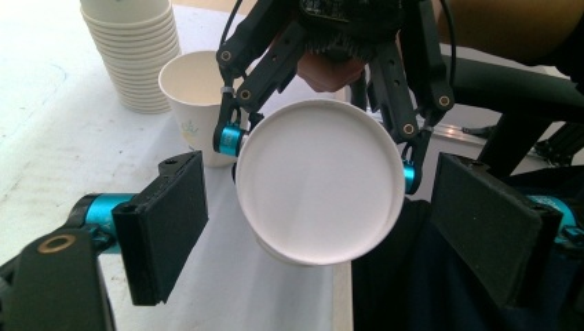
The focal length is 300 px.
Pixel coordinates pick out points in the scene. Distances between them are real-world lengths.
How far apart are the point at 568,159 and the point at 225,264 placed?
143.0 centimetres

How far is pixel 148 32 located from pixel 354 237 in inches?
9.51

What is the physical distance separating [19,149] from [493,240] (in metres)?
0.350

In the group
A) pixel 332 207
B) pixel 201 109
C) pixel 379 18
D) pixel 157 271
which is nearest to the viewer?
pixel 157 271

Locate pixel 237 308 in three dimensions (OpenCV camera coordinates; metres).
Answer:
(-0.037, 0.097, 0.202)

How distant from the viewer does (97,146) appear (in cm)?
27.5

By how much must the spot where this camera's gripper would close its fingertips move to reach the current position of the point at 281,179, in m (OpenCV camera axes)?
(-0.014, -0.002, 0.000)

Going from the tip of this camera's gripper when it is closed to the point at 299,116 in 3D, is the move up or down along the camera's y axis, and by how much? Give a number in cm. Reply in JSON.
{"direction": "up", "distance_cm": 2.5}

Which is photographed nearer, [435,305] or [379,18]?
[379,18]

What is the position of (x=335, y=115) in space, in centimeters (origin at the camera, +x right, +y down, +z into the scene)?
(1.5, -1.7, 10.4)

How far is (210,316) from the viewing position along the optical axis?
197mm

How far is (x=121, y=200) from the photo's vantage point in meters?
0.079

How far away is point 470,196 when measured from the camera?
0.081 metres

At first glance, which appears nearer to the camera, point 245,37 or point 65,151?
point 245,37

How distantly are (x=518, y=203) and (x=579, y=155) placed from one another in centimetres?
151.9

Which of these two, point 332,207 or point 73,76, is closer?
point 332,207

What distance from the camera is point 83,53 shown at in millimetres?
362

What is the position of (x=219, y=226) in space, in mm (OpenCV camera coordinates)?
(-58, 49, 238)

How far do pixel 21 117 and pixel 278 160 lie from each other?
31.4cm

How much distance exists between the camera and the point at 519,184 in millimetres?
372

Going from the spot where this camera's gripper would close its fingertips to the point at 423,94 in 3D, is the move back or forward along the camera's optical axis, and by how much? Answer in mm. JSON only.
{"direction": "forward", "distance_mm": 36}

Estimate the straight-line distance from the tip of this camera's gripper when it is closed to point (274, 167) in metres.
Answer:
0.017

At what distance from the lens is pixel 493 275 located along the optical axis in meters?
0.073

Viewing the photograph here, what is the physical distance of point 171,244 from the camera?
0.081m

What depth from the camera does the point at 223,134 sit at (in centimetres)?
15.0

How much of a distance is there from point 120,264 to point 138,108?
161 mm

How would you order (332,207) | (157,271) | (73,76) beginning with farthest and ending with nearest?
(73,76) → (332,207) → (157,271)
